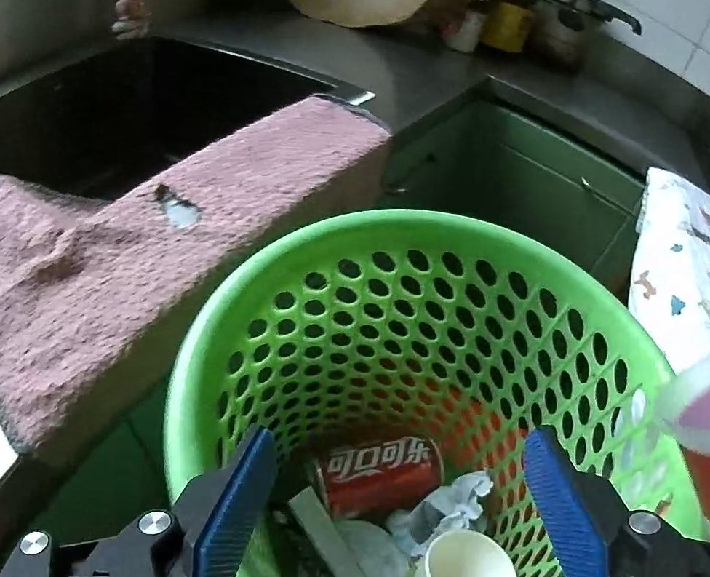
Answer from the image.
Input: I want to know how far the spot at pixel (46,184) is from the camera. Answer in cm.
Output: Roughly 46.9 cm.
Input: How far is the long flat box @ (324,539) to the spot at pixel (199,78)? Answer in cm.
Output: Roughly 55.4 cm.
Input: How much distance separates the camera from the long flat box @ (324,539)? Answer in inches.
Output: Roughly 11.6 in.
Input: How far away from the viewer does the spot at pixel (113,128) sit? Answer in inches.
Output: Roughly 21.3 in.
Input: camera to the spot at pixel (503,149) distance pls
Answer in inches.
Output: Roughly 27.8 in.
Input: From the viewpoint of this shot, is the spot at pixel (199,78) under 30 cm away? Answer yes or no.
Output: No.
